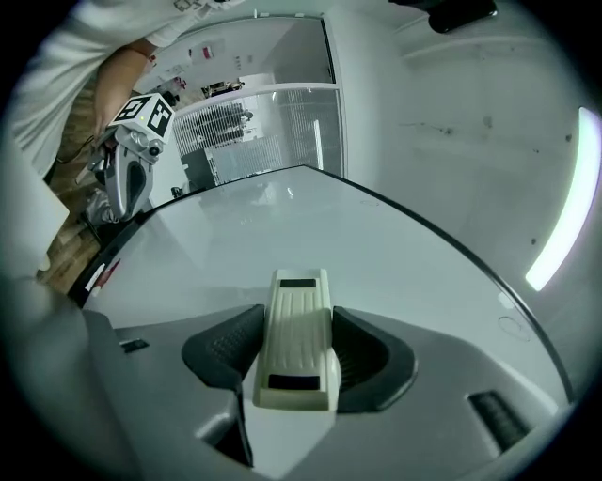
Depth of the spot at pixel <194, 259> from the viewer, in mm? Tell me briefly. Relative to the camera, the spot at pixel <194, 259> sits at a depth of 224 mm.
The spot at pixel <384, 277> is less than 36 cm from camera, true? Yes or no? Yes
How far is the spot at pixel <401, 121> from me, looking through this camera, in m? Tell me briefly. The spot at pixel <401, 121> has a depth from the camera of 1.308 m.
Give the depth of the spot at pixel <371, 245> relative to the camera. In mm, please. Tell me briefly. Looking through the camera, the spot at pixel <371, 245> is about 200 mm away.
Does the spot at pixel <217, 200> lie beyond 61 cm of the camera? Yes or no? No
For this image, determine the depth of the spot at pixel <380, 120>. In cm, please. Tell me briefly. From the lens, the spot at pixel <380, 120> is about 128.7 cm away.
